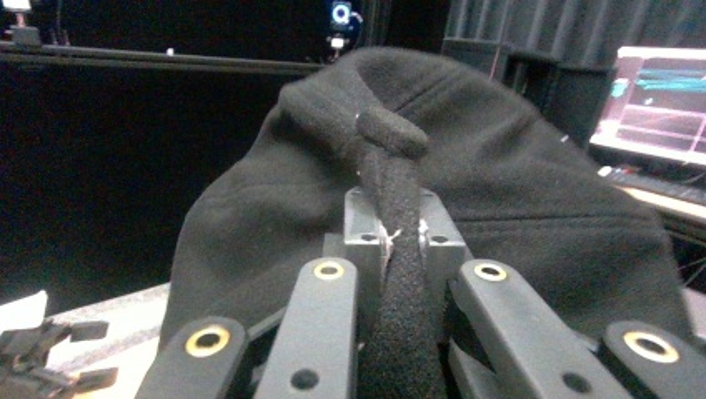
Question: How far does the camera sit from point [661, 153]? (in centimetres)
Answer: 121.3

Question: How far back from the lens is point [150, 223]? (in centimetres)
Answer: 112.9

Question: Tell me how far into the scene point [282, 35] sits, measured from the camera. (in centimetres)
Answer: 119.8

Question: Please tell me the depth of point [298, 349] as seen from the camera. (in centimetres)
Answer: 5.4

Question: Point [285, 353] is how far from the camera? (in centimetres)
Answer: 5.3

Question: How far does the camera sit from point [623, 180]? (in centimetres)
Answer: 122.3

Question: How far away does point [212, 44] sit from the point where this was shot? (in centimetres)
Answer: 106.1

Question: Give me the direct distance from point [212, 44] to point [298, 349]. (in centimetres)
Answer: 118.7

